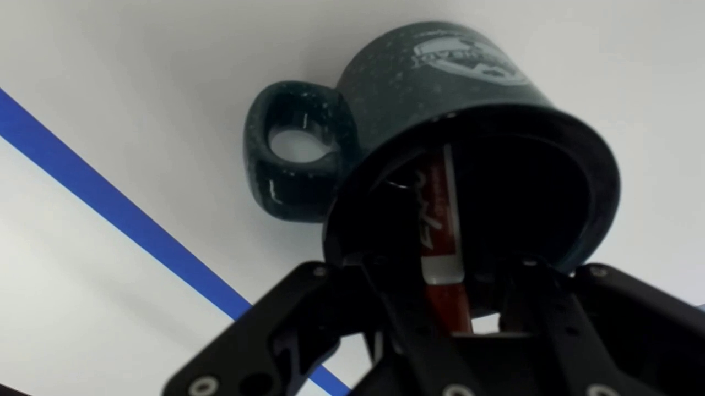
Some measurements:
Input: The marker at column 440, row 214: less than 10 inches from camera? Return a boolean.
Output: True
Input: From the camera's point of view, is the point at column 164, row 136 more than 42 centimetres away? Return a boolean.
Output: False
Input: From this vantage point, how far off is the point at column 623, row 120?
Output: 22.0 centimetres.
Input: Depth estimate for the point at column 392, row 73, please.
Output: 14.7 centimetres.
